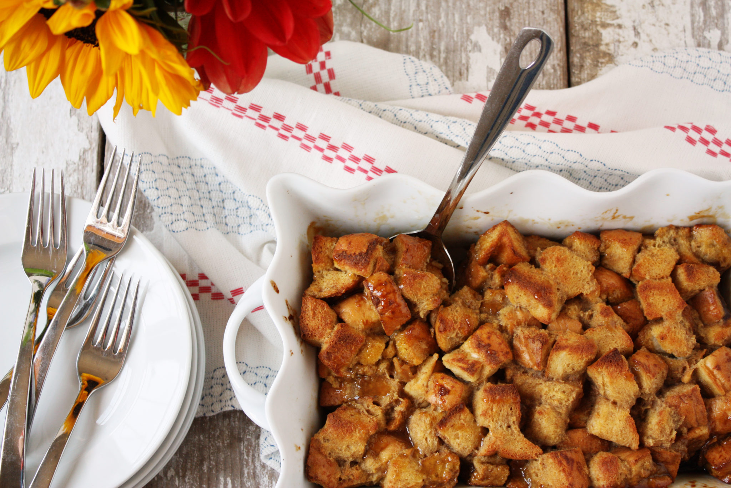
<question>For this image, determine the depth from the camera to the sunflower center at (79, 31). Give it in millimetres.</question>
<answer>426 mm</answer>
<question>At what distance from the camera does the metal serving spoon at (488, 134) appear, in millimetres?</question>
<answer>480 mm</answer>
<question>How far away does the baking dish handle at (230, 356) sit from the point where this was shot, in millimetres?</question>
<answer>477 mm</answer>
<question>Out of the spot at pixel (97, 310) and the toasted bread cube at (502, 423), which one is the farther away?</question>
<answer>the spot at pixel (97, 310)</answer>
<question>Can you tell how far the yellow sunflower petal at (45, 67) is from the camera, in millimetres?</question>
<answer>437 mm</answer>
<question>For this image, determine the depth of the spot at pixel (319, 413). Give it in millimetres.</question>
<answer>507 mm</answer>
